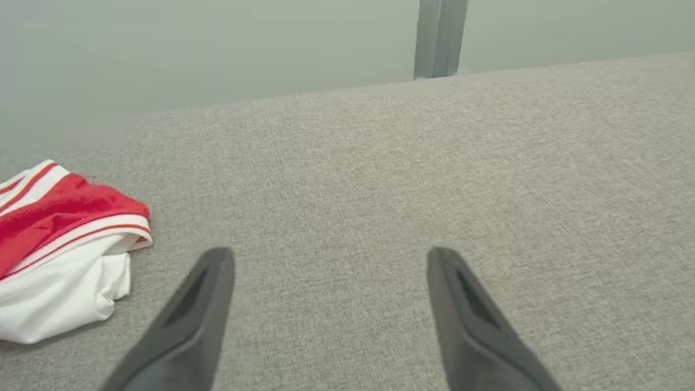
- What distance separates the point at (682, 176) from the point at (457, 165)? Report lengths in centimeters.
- Close to 13.0 centimetres.
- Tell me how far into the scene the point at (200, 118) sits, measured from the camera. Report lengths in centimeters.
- Somewhere near 37.6 centimetres.
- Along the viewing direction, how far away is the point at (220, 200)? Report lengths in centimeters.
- 27.7 centimetres from the camera.
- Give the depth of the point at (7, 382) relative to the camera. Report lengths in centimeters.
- Looks like 18.0 centimetres.
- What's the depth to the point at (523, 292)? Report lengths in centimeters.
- About 22.1 centimetres from the camera.
